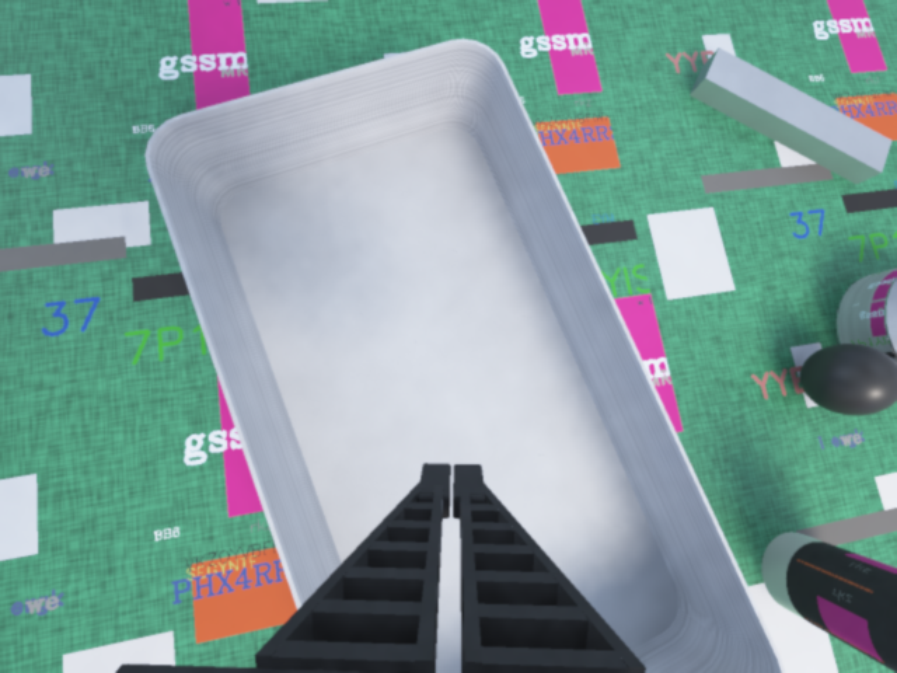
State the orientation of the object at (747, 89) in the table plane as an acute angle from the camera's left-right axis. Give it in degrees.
27 degrees

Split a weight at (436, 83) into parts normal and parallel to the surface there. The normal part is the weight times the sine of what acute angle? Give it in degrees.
0 degrees

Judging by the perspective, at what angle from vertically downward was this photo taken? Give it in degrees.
10 degrees

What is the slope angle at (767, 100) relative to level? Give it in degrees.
0 degrees

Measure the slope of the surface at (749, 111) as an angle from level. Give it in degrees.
89 degrees

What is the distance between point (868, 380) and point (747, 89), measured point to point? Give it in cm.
20 centimetres

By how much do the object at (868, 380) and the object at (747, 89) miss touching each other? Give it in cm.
13 centimetres

